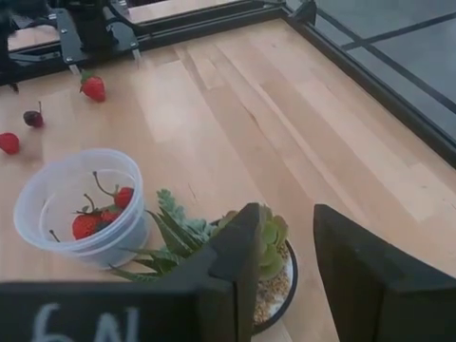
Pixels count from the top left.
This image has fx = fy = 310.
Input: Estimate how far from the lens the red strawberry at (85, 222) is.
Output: The camera is 317mm from the red strawberry at (85, 222).
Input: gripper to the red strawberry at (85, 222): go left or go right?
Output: Left, judging by the image.
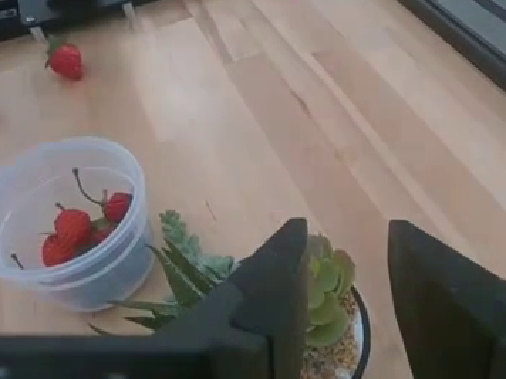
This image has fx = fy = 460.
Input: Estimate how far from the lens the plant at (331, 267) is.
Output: The camera is 258mm from the plant at (331, 267).
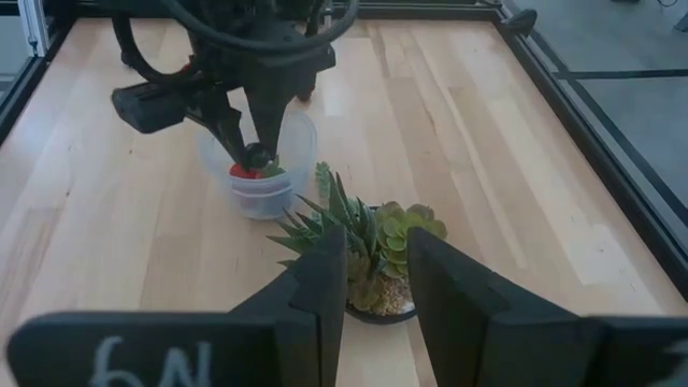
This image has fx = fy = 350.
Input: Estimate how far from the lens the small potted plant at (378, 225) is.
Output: The camera is 278mm from the small potted plant at (378, 225).
